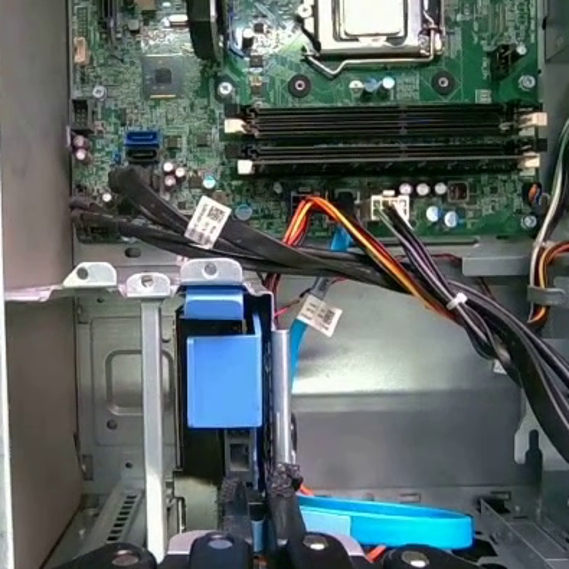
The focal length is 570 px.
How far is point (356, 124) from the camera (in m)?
0.290
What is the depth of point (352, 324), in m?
0.319
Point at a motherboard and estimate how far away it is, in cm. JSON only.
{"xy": [265, 68], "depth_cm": 29.8}
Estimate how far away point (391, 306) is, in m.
0.318
